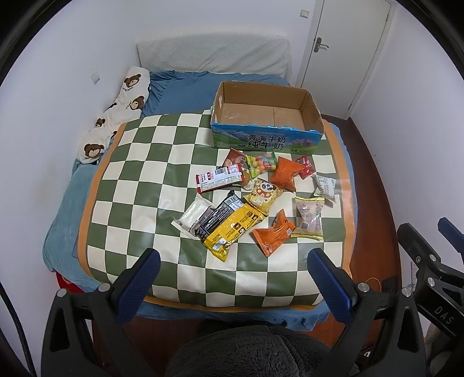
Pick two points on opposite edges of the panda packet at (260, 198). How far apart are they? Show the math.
Actual size ≈ 8.1 cm
Edge pixels: (254, 208), (271, 183)
Size in pixels = √((271 - 254)² + (208 - 183)²) = 30 px
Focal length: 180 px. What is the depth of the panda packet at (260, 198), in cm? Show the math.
Distance = focal length · actual size / size in pixels = 180 · 8.1 / 30 = 48.6 cm
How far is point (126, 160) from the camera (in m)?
0.513
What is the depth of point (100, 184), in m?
0.482
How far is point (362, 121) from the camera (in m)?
1.638
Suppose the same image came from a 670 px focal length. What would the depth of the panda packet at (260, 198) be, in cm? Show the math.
Distance = focal length · actual size / size in pixels = 670 · 8.1 / 30 = 180.9 cm
